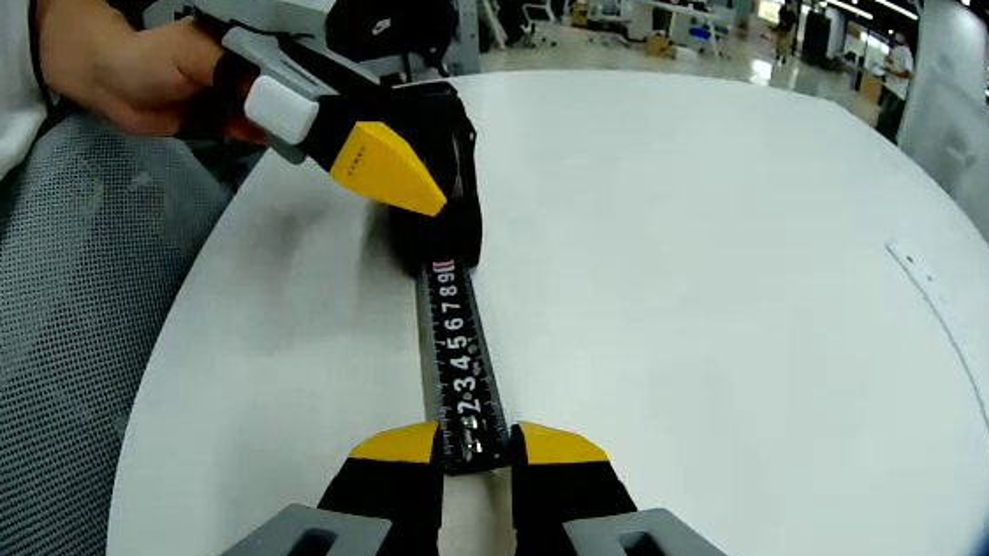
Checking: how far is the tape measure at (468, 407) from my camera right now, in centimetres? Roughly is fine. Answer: Depth: 12 cm.
